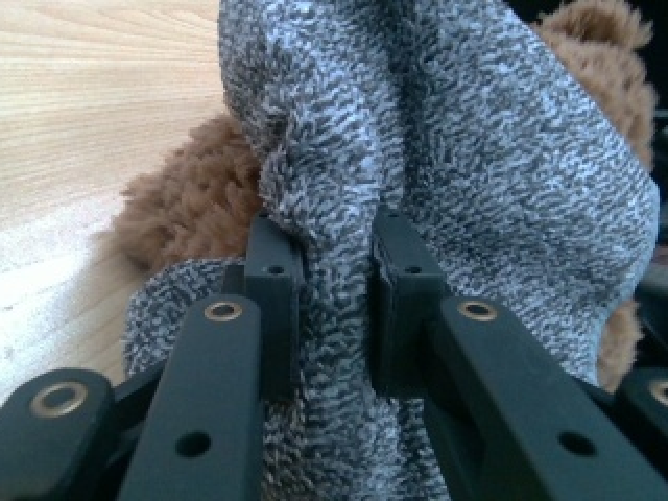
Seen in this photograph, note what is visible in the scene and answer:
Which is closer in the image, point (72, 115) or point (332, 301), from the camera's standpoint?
point (332, 301)

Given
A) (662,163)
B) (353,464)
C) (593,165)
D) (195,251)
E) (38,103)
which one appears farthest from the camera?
(662,163)

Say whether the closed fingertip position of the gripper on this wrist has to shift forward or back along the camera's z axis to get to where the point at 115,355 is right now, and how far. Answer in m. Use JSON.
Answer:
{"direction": "forward", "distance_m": 0.038}

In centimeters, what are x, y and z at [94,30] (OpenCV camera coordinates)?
(-11.5, -10.6, 20.8)

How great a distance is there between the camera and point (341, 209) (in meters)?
0.09

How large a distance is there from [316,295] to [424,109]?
0.05 m

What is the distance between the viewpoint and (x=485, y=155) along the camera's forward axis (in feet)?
0.35

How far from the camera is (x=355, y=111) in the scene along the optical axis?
0.305 ft

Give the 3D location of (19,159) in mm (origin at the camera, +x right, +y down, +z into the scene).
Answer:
(-114, -33, 155)

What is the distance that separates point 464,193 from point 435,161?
10mm

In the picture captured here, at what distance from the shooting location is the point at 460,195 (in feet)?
0.36

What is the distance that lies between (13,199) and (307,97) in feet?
0.40

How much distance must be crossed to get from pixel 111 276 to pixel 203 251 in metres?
0.05

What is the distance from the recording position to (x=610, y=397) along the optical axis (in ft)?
0.22

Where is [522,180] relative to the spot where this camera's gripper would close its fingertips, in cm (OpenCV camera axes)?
(4.8, -1.2, 0.0)

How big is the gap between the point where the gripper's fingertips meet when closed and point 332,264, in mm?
19

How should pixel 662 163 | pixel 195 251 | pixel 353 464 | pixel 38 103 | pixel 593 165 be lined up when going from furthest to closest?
1. pixel 662 163
2. pixel 38 103
3. pixel 195 251
4. pixel 593 165
5. pixel 353 464

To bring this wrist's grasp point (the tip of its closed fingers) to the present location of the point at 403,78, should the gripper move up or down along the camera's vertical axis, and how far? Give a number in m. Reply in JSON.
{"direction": "up", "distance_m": 0.035}

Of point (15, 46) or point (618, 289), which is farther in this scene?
point (15, 46)

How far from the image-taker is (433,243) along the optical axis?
11.9cm

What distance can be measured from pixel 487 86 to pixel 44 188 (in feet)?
0.49

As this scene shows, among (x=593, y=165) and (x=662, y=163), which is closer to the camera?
(x=593, y=165)

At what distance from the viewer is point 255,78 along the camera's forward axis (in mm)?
98

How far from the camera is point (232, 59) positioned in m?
0.10

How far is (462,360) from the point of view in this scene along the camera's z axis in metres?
0.07

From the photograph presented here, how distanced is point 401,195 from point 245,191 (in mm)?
44

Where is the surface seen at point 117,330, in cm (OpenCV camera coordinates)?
(-7.4, 2.8, 15.0)
